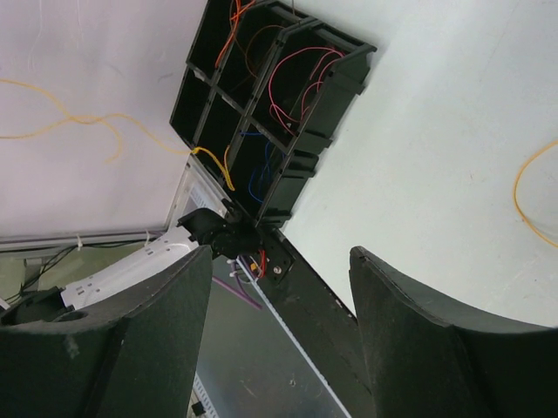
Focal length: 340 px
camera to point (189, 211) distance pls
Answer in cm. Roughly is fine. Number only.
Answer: 84
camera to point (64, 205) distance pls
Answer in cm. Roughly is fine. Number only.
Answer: 73
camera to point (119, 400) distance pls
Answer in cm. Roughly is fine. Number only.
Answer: 7
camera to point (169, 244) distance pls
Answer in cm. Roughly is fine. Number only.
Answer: 53
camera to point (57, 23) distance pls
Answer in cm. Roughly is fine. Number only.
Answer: 53
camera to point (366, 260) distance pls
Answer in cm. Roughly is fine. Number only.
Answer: 12
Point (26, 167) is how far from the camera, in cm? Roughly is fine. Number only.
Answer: 64
